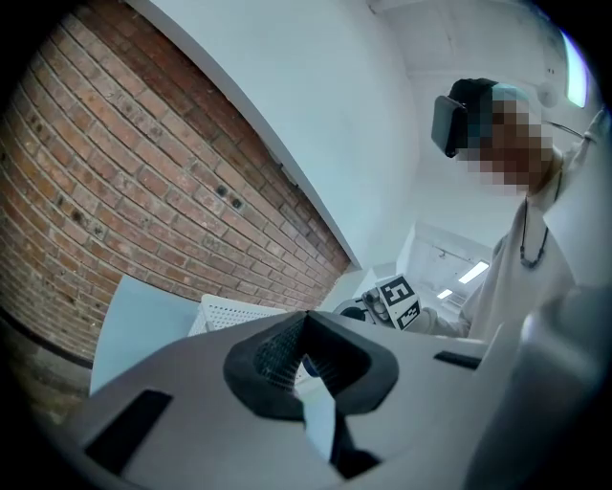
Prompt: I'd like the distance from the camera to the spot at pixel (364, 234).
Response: roughly 0.986 meters

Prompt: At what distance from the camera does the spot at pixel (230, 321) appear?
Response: roughly 0.361 meters

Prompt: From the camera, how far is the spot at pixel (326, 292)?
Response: roughly 1.222 meters

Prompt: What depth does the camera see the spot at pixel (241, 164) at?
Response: roughly 0.459 meters

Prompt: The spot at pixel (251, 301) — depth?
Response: roughly 0.706 meters

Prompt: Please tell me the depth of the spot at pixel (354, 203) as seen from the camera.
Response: roughly 0.765 meters

